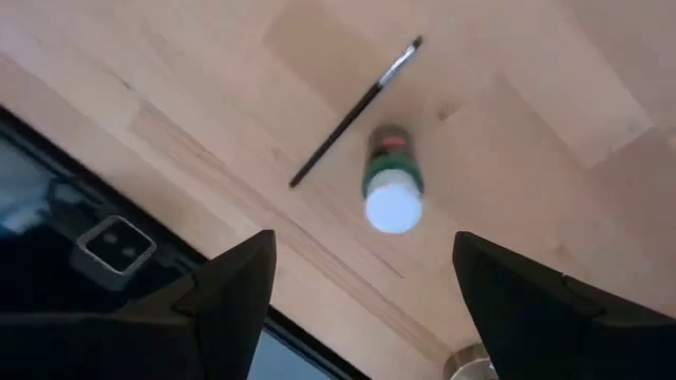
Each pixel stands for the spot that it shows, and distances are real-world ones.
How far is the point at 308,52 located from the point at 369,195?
12.1 cm

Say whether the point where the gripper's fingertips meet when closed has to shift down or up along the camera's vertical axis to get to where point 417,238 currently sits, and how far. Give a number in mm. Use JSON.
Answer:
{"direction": "down", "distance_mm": 23}

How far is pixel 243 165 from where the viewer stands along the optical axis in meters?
0.276

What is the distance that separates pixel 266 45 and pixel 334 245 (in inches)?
6.59

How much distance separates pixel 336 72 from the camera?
23.5cm

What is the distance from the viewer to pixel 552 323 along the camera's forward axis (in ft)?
0.213

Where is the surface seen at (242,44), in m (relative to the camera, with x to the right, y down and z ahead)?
(-0.065, -0.099, 0.235)

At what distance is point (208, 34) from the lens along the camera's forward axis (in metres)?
0.235

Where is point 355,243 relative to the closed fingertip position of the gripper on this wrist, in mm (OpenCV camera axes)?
(6, 29, 186)

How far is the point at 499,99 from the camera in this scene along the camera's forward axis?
0.230 metres

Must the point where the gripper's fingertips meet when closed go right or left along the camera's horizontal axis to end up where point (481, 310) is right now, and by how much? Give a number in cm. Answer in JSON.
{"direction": "right", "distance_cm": 2.8}

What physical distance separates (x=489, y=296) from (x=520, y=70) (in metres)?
0.188

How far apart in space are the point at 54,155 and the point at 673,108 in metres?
0.467

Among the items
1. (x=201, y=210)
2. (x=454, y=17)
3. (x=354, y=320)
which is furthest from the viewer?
(x=354, y=320)

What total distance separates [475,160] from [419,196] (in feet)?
0.356

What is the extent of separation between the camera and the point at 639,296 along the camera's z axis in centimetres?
28.2

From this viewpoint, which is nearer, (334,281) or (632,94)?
(632,94)

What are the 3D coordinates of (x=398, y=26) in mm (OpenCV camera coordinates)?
(40, -103, 218)

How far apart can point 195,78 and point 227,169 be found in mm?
73

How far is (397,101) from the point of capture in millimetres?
239

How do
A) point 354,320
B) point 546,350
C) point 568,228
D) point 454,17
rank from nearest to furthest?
1. point 546,350
2. point 454,17
3. point 568,228
4. point 354,320

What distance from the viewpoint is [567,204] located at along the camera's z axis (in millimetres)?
255

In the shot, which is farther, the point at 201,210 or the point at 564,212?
the point at 201,210

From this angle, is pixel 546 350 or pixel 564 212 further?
pixel 564 212

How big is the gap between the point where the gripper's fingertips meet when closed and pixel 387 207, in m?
0.057

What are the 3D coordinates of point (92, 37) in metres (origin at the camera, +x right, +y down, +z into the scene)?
(-0.177, -0.109, 0.246)

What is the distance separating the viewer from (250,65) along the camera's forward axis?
9.47 inches
